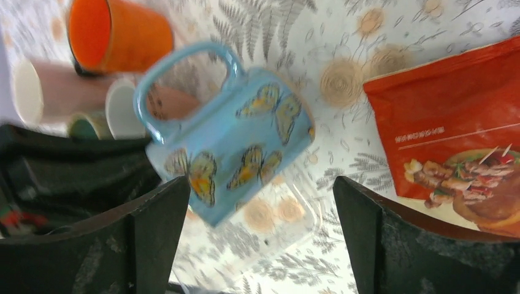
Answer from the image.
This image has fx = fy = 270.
Prompt: Suppose we store range-from-camera for the blue butterfly mug and the pale pink cup at pixel column 54, row 94. Which gets the minimum of the two ranges, the pale pink cup at pixel column 54, row 94 or the blue butterfly mug?
Response: The blue butterfly mug.

Prompt: A robot reported the orange cup at pixel column 119, row 33 as the more distant object compared with the blue butterfly mug. Was that report accurate?
Response: Yes.

Prompt: If a crop box centered on the orange cup at pixel column 119, row 33 were slid until it was centered on the blue butterfly mug, would it slide right or left?
Response: Right.

Prompt: From the camera's view, does putting your hand on the left side of the blue butterfly mug and pushing move the blue butterfly mug toward the pale pink cup at pixel column 54, row 94?
Response: No.

Prompt: Suppose the image is rotated 180 degrees. Which of the blue butterfly mug or the pale pink cup at pixel column 54, row 94 would end up nearer the bottom edge?
Response: The pale pink cup.

Prompt: If the photo is revealed on screen with an upward wipe, which of the blue butterfly mug or the orange cup at pixel column 119, row 33 shows up first?
Response: The blue butterfly mug.

